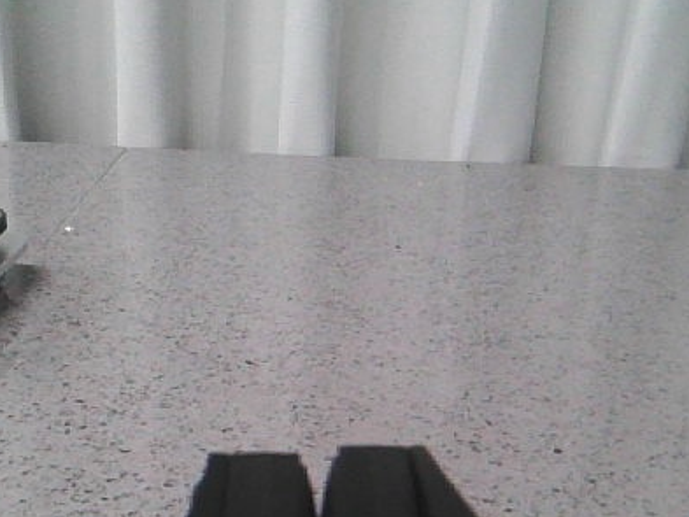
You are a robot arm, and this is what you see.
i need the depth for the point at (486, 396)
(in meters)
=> 0.347 meters.
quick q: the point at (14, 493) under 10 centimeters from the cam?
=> No
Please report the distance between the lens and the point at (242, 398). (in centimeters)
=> 33.3 centimeters from the camera.
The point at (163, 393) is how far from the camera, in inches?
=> About 13.1 inches.
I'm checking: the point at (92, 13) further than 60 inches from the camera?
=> No
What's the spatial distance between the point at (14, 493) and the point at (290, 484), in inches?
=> Estimated: 8.0 inches.
